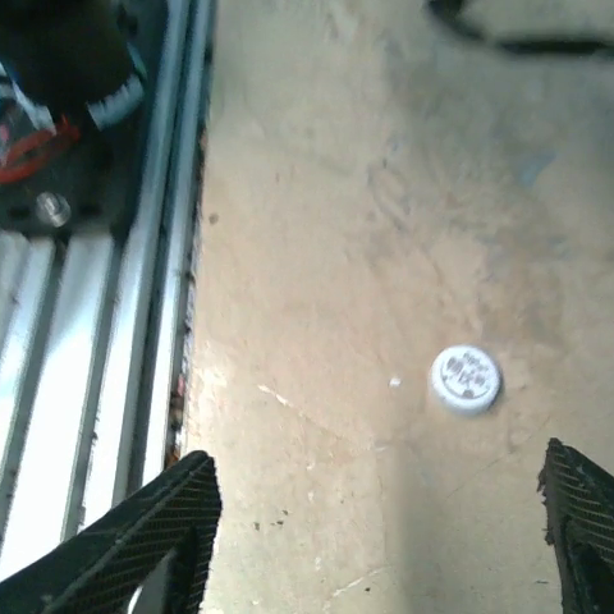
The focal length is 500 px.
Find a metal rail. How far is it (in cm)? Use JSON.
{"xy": [78, 384], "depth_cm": 22.2}
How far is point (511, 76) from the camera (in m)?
0.317
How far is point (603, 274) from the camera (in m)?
0.251
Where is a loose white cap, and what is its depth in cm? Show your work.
Pixel: (466, 379)
Edge pixels: (440, 352), (491, 404)
Size in the image = sqrt((491 - 440)^2 + (404 - 352)^2) = 73 px
Real size ≈ 3.1 cm
Depth = focal length * real size / size in the image = 500 * 3.1 / 73 = 21.2 cm
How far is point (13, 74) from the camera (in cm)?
24.6
